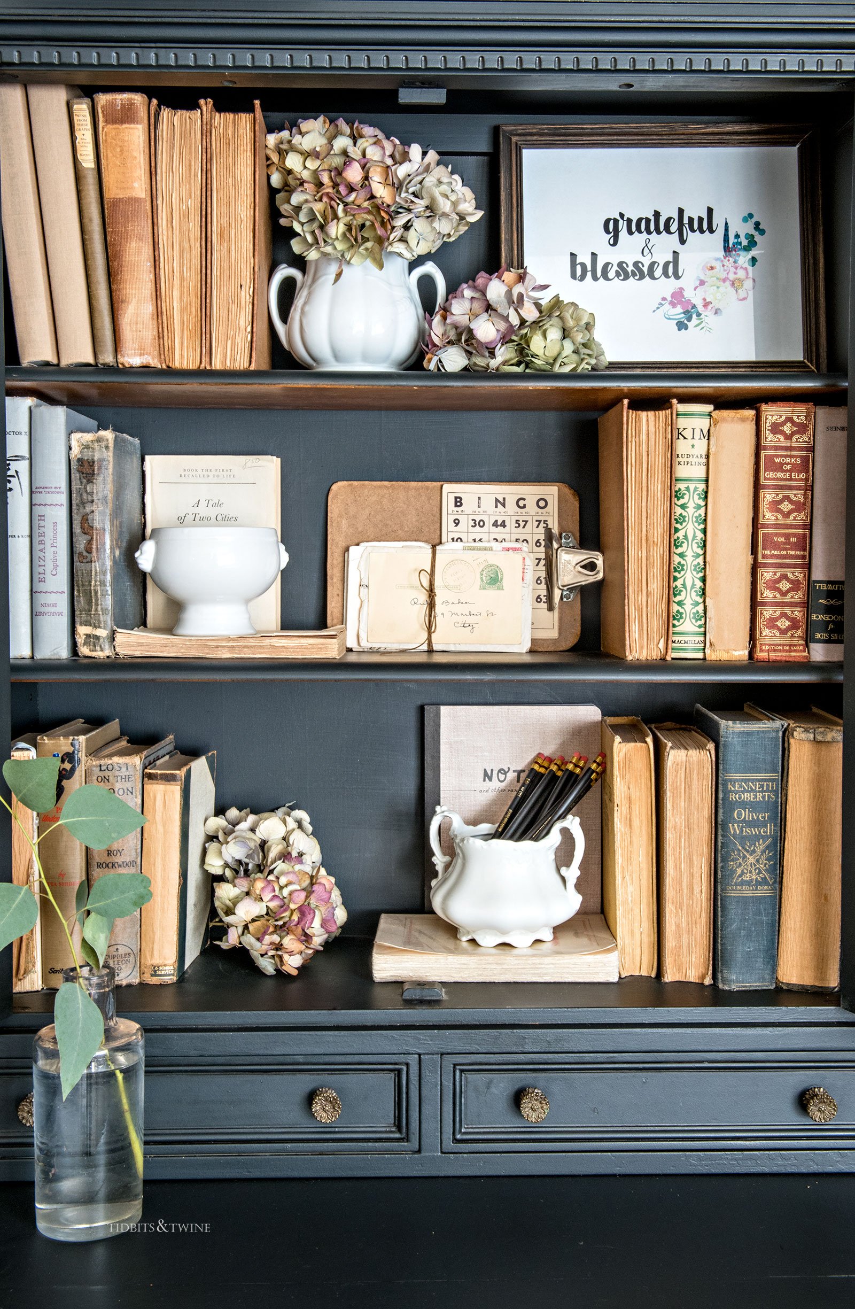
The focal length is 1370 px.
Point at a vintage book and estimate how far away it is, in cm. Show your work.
Pixel: (60, 219)
Edges: (45, 83), (76, 363)
Apparent size = √((76 − 45)² + (363 − 83)²) = 282 px
Real size ≈ 20.7 cm
Distance = focal length × real size / apparent size = 1370 × 20.7 / 282 = 100.6 cm
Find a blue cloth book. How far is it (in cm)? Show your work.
Pixel: (745, 846)
Edges: (745, 712), (748, 990)
Apparent size = √((748 − 745)² + (990 − 712)²) = 278 px
Real size ≈ 21.0 cm
Distance = focal length × real size / apparent size = 1370 × 21.0 / 278 = 103.5 cm
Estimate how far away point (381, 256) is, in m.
1.04
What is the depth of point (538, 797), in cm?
109.6
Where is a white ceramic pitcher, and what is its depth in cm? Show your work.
Pixel: (354, 313)
Edges: (271, 317), (437, 308)
Apparent size = √((437 − 271)² + (317 − 308)²) = 166 px
Real size ≈ 12.7 cm
Distance = focal length × real size / apparent size = 1370 × 12.7 / 166 = 104.8 cm
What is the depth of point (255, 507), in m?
1.14
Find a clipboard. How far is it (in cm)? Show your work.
Pixel: (418, 524)
Edges: (326, 516), (577, 597)
Apparent size = √((577 − 326)² + (597 − 516)²) = 264 px
Real size ≈ 22.3 cm
Distance = focal length × real size / apparent size = 1370 × 22.3 / 264 = 115.7 cm
